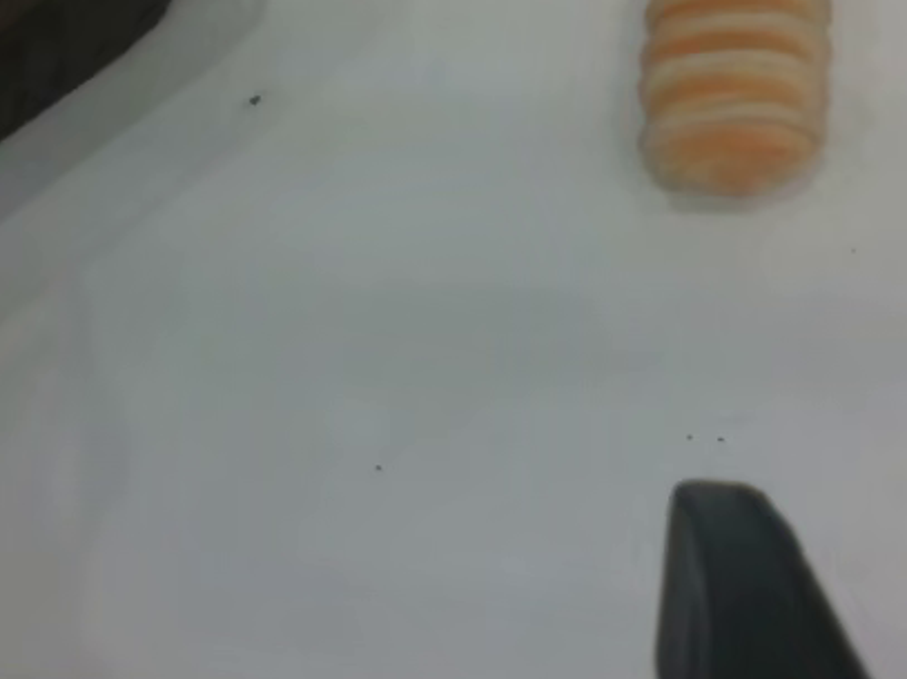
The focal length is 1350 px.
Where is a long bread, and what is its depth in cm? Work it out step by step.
Location: (738, 14)
Edge pixels: (645, 22), (830, 22)
Size in the image = 830 - 645 = 185 px
True size ≈ 6.3 cm
Depth = focal length · true size / size in the image = 1350 · 6.3 / 185 = 46.0 cm
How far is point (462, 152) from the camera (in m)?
0.520
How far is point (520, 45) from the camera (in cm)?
53.7
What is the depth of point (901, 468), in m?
0.426
